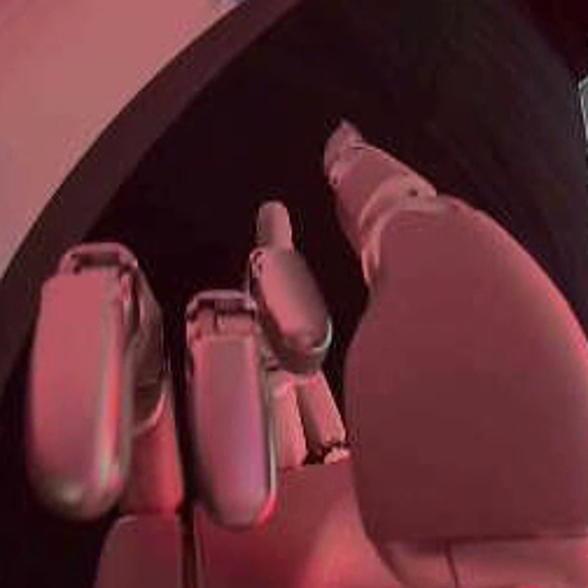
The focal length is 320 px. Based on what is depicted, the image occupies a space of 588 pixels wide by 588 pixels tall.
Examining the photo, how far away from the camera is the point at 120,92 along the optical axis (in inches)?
7.33

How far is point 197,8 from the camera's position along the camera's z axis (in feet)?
0.655

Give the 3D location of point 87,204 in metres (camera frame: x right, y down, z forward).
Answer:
(-0.172, -0.056, 0.229)

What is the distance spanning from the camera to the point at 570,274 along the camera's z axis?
3.959ft

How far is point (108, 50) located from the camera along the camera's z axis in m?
0.150

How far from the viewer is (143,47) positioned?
7.03 inches

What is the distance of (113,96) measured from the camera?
182 mm

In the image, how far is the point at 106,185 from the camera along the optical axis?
0.798ft

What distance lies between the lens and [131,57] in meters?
0.175

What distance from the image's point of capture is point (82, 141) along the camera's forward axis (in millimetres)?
178

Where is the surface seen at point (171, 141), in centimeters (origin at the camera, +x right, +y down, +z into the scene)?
(-13.0, -12.2, 29.9)

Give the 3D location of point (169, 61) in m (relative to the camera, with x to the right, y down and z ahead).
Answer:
(-0.115, -0.158, 0.237)
